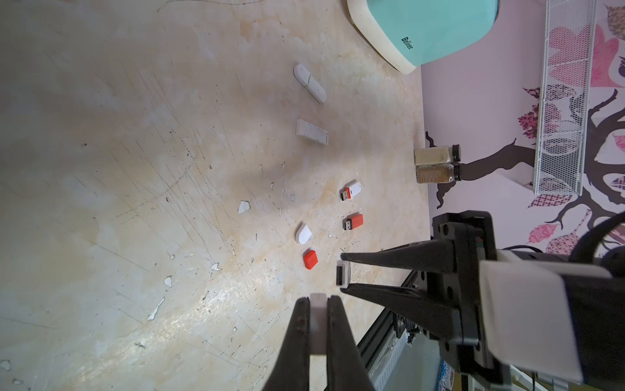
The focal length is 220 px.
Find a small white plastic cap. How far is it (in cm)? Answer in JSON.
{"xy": [304, 234], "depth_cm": 27.0}
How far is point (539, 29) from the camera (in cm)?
55.0
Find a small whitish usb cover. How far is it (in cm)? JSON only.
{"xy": [302, 75], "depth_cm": 27.2}
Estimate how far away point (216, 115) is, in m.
0.20
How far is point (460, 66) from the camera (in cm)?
67.0
